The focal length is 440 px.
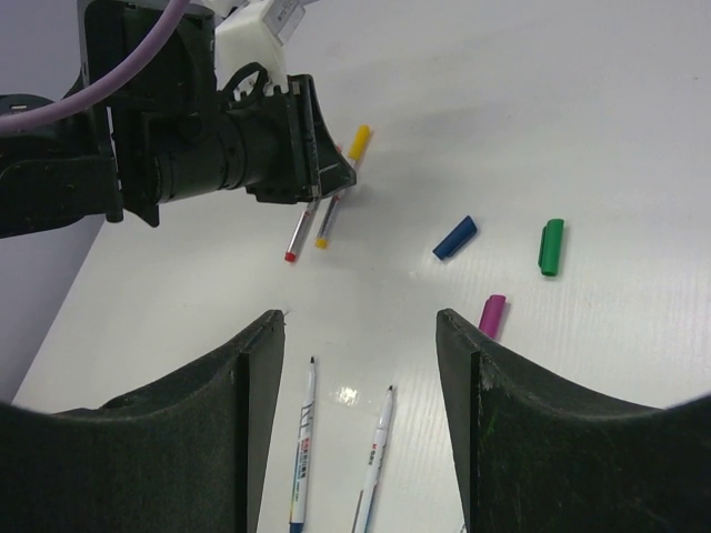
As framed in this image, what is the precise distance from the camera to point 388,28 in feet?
1.74

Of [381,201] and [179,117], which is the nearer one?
[179,117]

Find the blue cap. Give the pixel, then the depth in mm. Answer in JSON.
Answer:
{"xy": [454, 238], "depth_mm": 351}

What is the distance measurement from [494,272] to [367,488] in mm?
183

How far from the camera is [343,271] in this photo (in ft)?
1.33

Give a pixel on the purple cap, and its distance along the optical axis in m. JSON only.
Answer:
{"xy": [491, 315], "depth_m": 0.310}

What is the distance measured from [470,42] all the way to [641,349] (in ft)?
1.13

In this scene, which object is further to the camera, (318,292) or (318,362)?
(318,292)

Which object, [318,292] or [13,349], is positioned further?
[13,349]

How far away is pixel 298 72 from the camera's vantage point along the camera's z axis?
0.59 meters

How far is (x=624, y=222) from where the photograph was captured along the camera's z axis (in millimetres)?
298

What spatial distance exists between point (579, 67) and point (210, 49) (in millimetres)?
300

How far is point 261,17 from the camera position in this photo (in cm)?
30.3

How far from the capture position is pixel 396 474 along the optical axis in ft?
1.00

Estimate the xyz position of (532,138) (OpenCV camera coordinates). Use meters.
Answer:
(0.142, -0.112, 0.363)

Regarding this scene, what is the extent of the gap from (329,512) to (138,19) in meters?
0.34

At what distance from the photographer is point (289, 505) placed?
0.34 meters

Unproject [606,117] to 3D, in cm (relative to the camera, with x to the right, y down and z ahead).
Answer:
(19.0, -12.1, 33.7)

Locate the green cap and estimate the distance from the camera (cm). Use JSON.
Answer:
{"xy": [551, 245], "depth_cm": 30.8}

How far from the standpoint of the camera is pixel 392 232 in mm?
397
